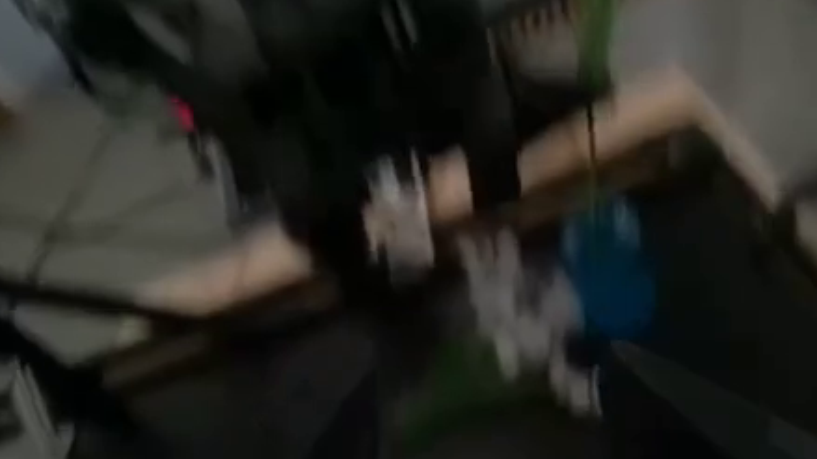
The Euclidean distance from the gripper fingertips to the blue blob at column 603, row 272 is 0.364 meters.
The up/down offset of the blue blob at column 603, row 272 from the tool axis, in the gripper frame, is 0.112 meters down.
